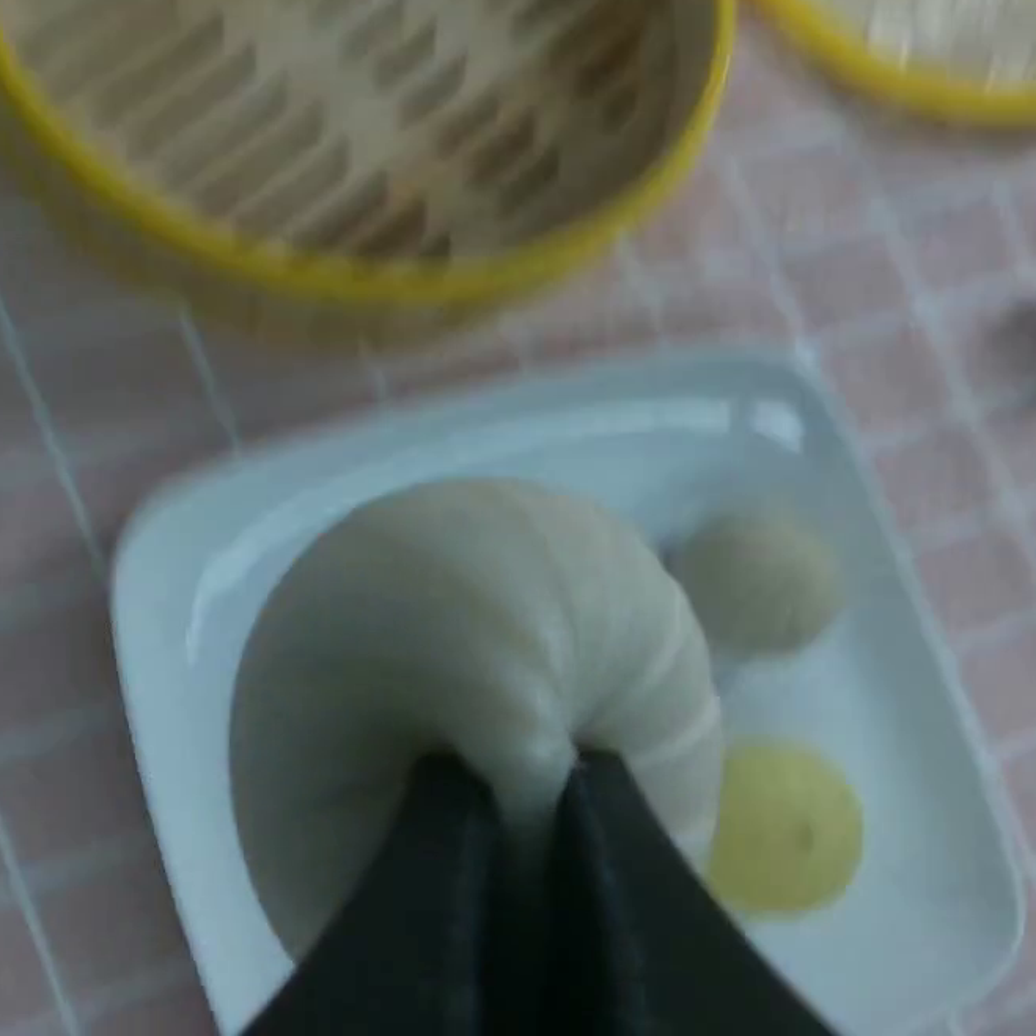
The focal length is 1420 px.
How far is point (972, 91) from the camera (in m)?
0.48
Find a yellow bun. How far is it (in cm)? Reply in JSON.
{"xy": [789, 821], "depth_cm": 36.9}
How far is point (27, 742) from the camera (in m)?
0.37
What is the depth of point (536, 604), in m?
0.11
